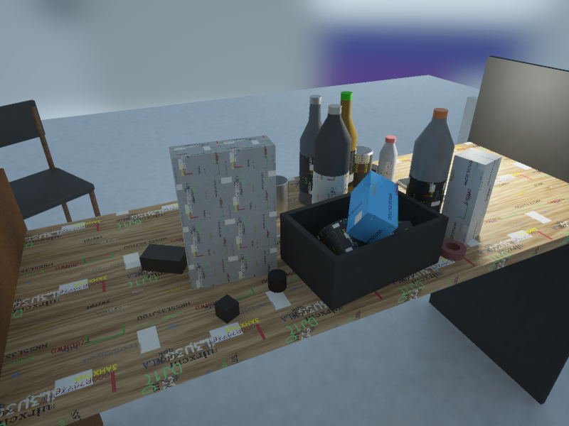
Between the bottle at (387, 158) and the point at (297, 256), what's closest to the camera? Answer: point at (297, 256)
Checking: how far is the point at (297, 256) from the block at (227, 309)? Measure in centimetres. Answer: 19.3
Could you check if the cap at (277, 280) is closer to the camera than 60 centimeters? Answer: Nope
